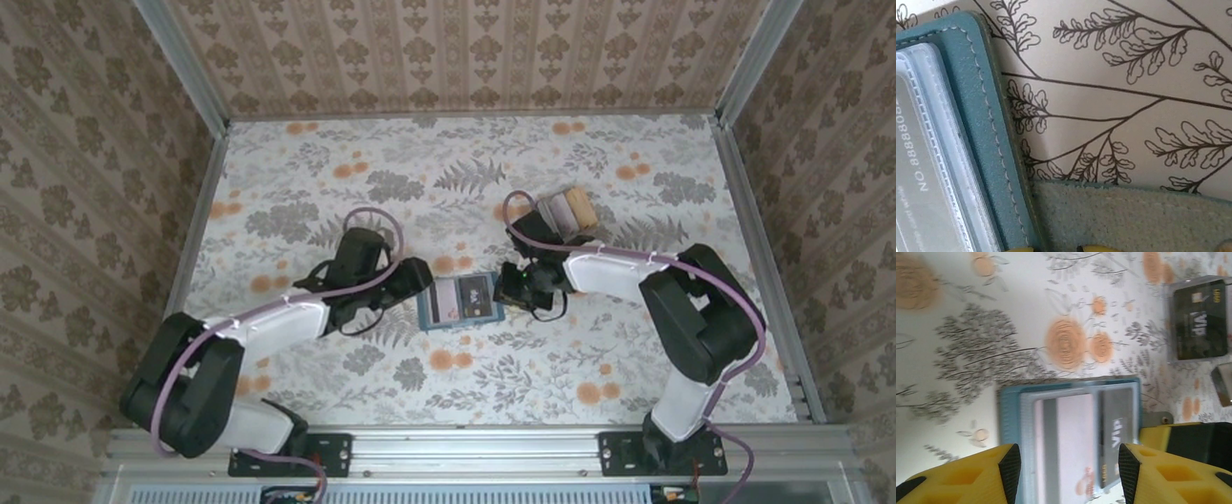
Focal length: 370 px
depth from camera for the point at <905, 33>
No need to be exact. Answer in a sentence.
In camera coordinates, the point at <905, 33> has a depth of 88 mm.
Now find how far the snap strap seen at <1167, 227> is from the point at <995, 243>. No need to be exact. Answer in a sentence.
distance from the point at <995, 243> to the snap strap seen at <1167, 227> is roughly 42 mm
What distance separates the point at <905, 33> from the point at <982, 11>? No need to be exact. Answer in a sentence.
The 3D distance between the point at <905, 33> and the point at <982, 11> comes to 21 mm.
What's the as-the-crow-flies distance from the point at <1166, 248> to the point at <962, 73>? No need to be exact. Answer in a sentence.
The Euclidean distance from the point at <1166, 248> to the point at <962, 73> measures 58 mm.
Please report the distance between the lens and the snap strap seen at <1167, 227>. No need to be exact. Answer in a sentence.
From the viewpoint of this photo, the snap strap seen at <1167, 227> is 77 mm away.
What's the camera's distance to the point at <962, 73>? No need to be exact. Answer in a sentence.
From where the picture was taken, the point at <962, 73> is about 82 mm away.
